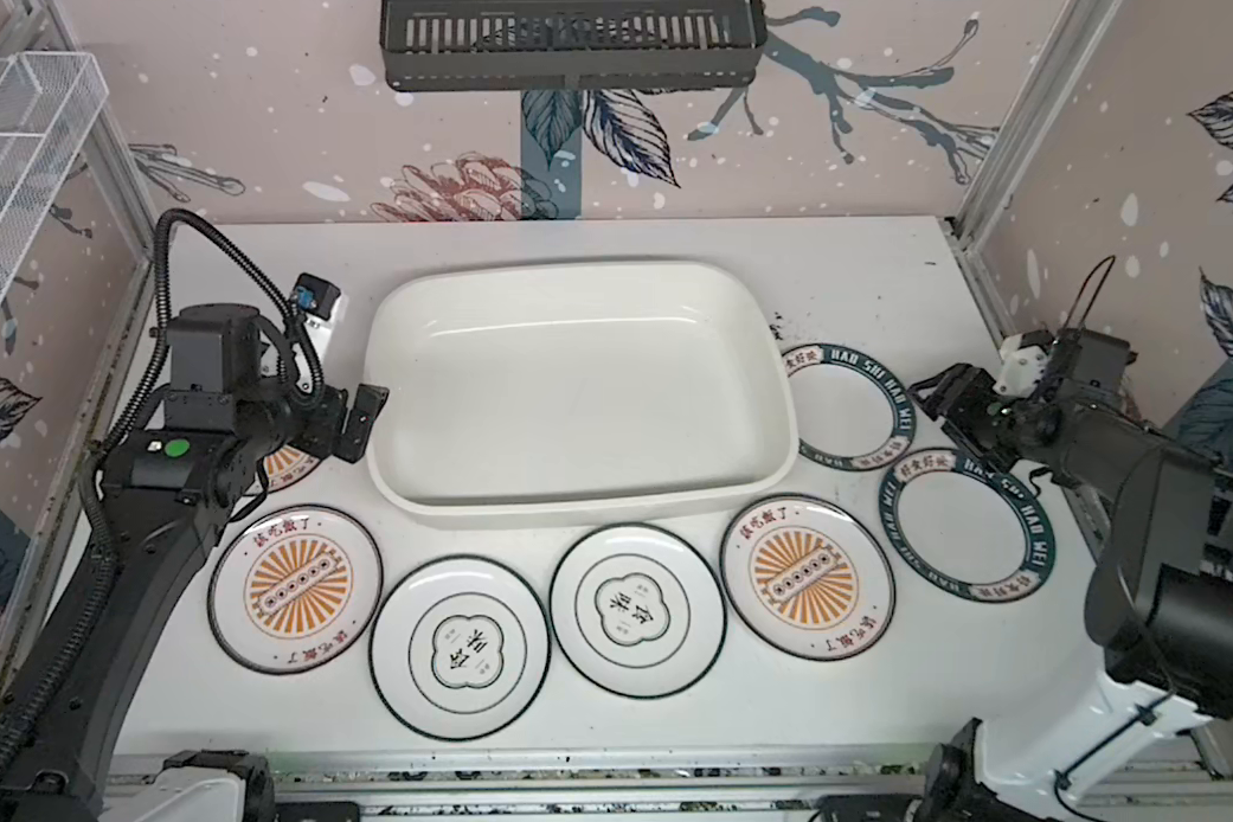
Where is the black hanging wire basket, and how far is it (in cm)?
(444, 26), 95.4 cm
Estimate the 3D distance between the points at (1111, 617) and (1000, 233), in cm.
86.0
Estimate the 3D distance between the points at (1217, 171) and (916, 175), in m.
0.419
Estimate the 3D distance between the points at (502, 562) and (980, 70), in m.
0.836
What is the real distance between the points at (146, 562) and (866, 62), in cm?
98.0
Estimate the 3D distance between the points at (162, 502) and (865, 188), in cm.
102.6
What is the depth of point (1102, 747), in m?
0.557
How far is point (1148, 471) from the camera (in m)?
0.520
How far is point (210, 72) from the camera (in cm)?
108.2
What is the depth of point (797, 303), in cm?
116.0
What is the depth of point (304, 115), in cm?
113.2
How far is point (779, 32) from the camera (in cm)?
104.5
